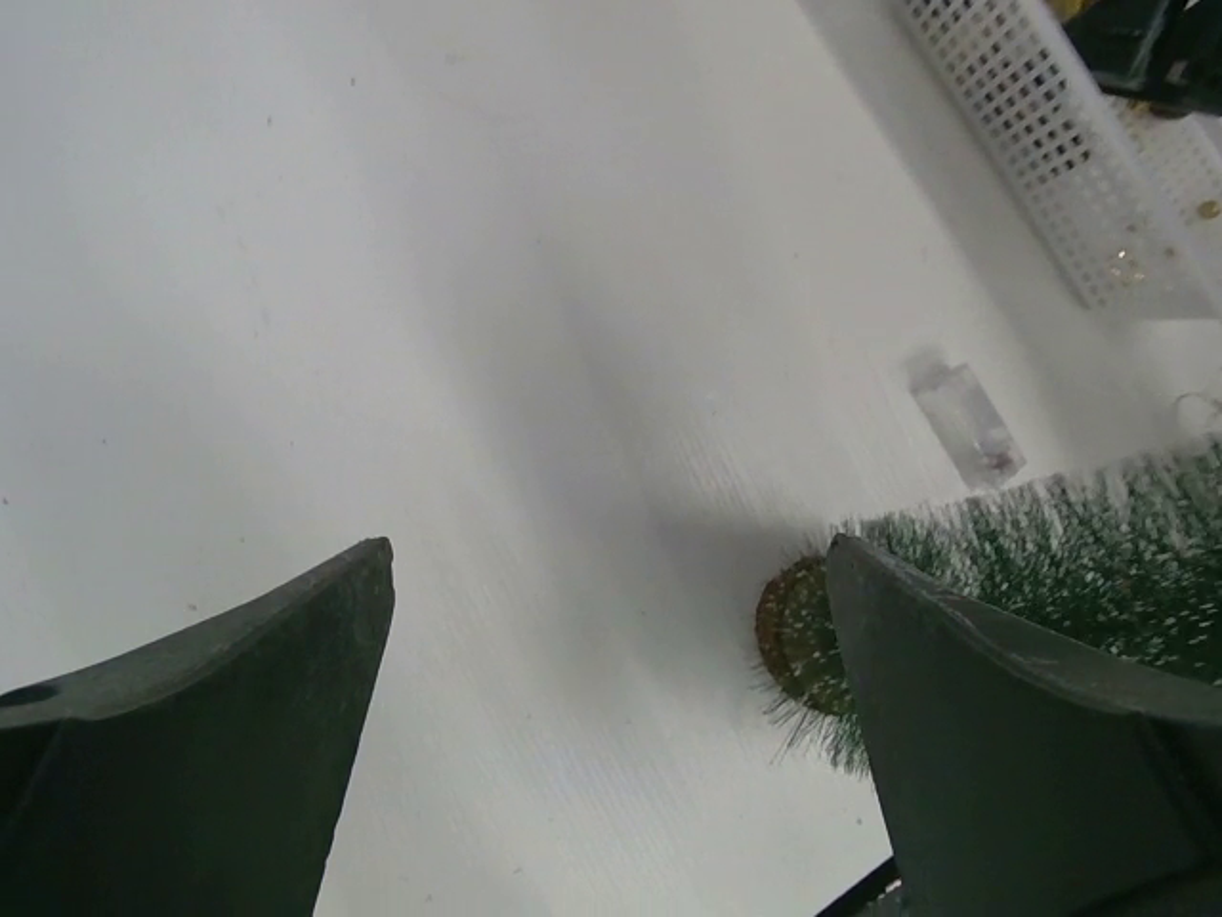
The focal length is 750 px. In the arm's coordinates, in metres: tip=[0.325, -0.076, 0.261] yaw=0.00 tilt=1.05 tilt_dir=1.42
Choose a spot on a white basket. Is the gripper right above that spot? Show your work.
White basket: pixel (1114, 180)
Where the gripper would land: (491, 568)
Offset right in the image: about 0.347 m
Offset up in the image: about 0.223 m
Image right, in the arm's axes = (cos(yaw), sin(yaw)) = (cos(0.00), sin(0.00)) = (1.000, 0.000)
Image up, in the arm's axes = (-sin(yaw), cos(yaw)) = (0.000, 1.000)
Move = offset right * image right + offset up * image up = 0.347 * (1.000, 0.000) + 0.223 * (0.000, 1.000) = (0.347, 0.223) m
New position = tip + move = (0.325, -0.076) + (0.347, 0.223) = (0.672, 0.147) m
Distance to move = sqrt(0.347^2 + 0.223^2) = 0.412 m
Lined up (within 0.02 m)? 0.412 >= 0.02, so no
